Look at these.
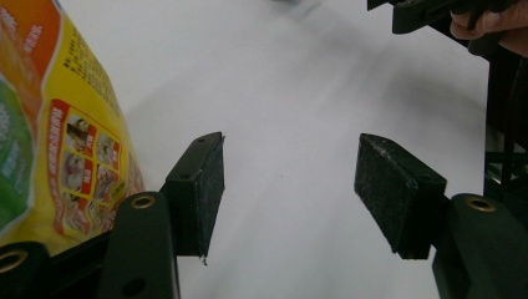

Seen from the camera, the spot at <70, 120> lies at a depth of 0.103 m.
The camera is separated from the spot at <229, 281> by 0.169 m.
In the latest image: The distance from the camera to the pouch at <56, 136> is 0.095 m.
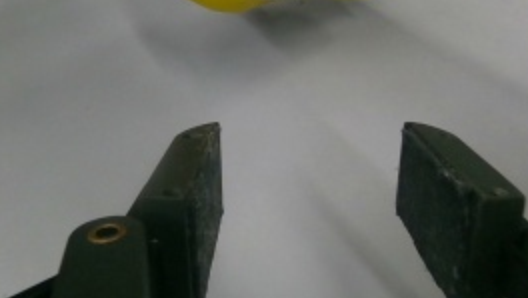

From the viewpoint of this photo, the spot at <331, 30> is 0.200 m away.
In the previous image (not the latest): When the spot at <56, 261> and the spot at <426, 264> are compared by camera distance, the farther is the spot at <426, 264>.
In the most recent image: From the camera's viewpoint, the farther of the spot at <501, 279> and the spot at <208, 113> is the spot at <208, 113>.
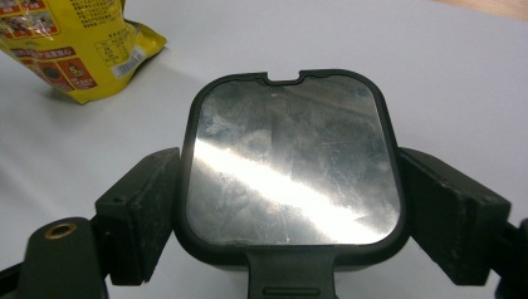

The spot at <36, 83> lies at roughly 0.250 m from the camera.
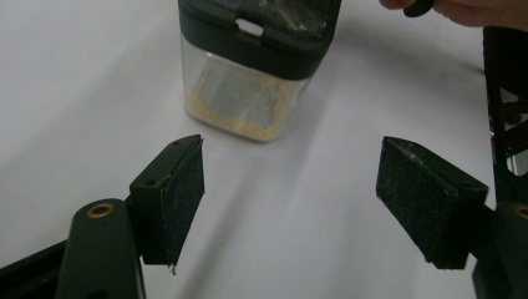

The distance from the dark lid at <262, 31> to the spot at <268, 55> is 0.011 m.
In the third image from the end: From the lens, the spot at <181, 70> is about 0.211 m away.
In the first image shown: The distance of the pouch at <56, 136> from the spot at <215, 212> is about 0.062 m.
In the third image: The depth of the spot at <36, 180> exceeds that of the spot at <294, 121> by 0.107 m.
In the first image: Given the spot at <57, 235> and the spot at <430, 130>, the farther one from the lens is the spot at <430, 130>.
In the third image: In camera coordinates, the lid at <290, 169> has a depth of 0.081 m.
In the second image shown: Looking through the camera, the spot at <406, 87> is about 0.174 m away.
